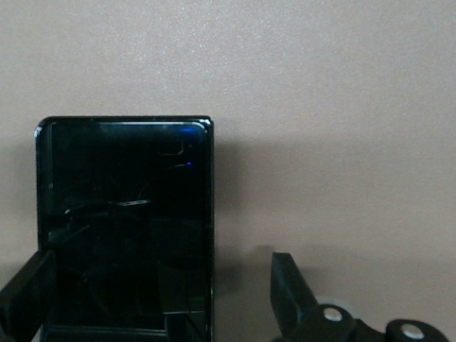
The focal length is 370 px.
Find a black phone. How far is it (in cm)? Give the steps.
Pixel: (126, 181)
Endpoints: (38, 230), (213, 230)
Size in the image = 213 - 38 = 175 px
True size ≈ 6.9 cm
Depth = focal length * true size / size in the image = 370 * 6.9 / 175 = 14.6 cm
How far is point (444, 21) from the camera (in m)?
0.149
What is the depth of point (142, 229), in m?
0.143
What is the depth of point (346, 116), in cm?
15.3
